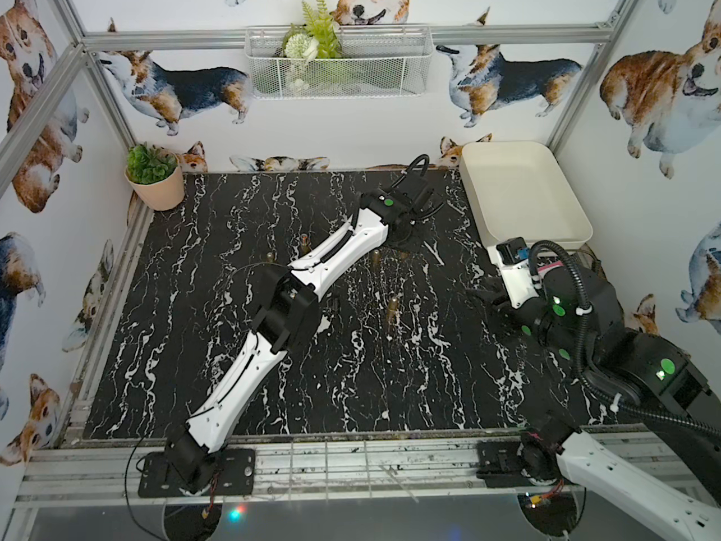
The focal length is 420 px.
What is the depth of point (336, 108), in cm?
110.7
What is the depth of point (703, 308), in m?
0.76
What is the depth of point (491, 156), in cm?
120.1
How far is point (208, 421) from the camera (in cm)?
65.2
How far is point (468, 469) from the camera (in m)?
0.77
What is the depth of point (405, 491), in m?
0.74
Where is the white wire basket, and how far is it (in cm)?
(321, 61), 85.7 cm
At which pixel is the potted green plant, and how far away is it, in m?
(154, 171), 1.054 m
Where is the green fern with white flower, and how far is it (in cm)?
(320, 38), 83.2 cm
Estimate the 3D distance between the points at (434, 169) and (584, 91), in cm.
43.0
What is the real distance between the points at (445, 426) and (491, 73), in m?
0.82
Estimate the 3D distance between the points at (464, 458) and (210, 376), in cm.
51.8
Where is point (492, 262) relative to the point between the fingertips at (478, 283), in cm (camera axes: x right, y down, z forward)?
-0.9, -4.5, -8.3
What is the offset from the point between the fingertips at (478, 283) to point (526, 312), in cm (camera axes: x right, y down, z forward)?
2.4, 1.9, -11.7
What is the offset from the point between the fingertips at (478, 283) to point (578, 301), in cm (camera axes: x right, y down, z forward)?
3.6, -1.8, -21.6
